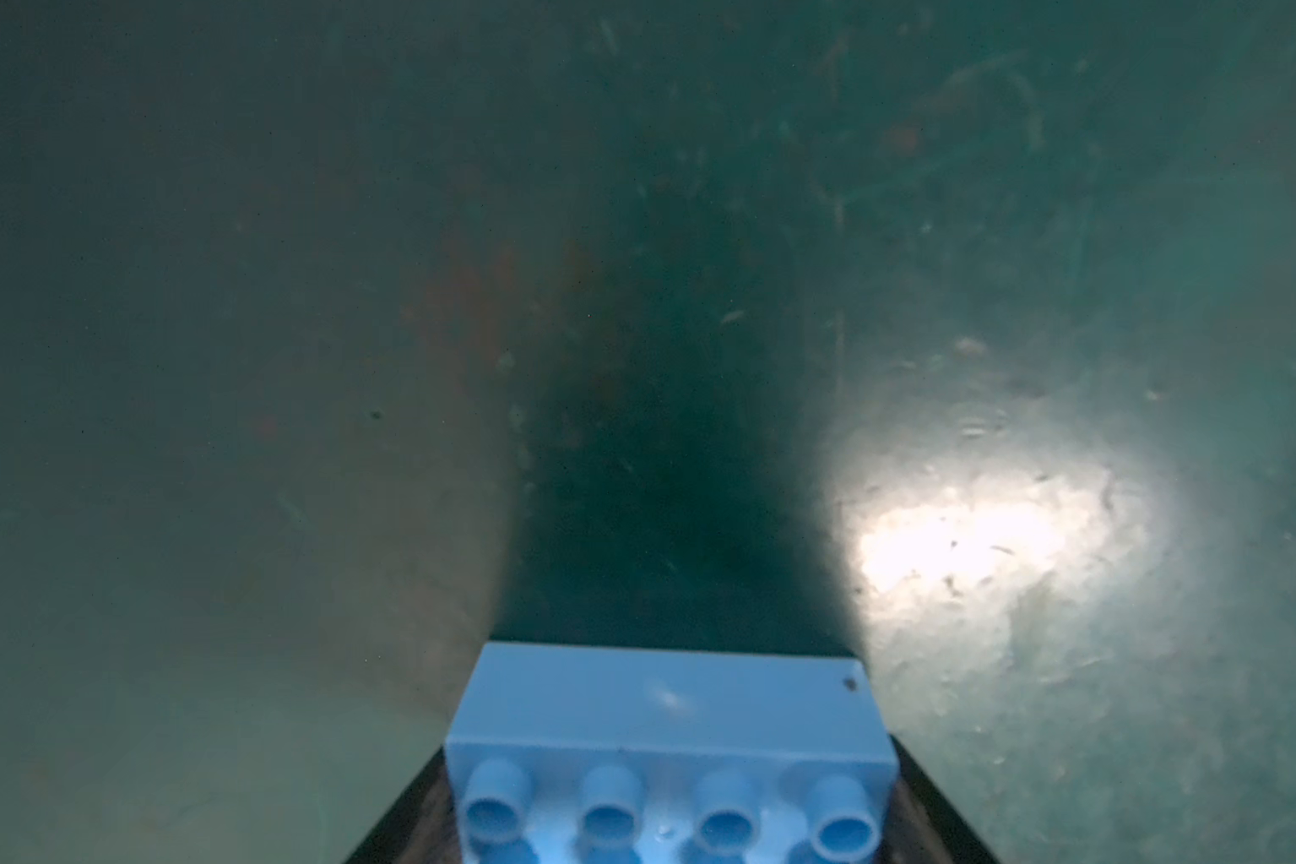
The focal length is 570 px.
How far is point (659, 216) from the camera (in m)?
0.07
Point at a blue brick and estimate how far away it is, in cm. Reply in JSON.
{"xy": [655, 775], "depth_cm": 7.8}
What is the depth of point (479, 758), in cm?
7.7
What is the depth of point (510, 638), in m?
0.09
